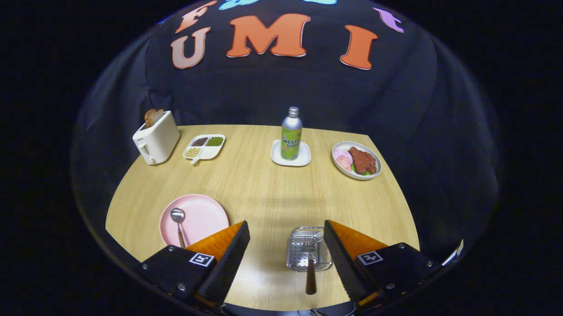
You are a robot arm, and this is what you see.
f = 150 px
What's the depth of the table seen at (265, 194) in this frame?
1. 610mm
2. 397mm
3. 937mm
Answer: 2
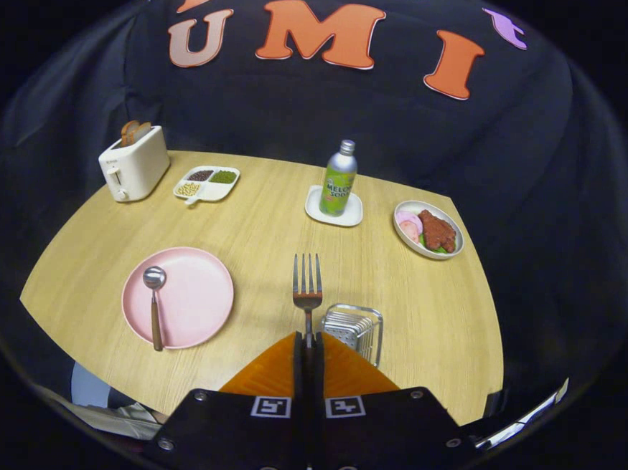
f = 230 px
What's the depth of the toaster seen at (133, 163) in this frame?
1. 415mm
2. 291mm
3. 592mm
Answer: 1
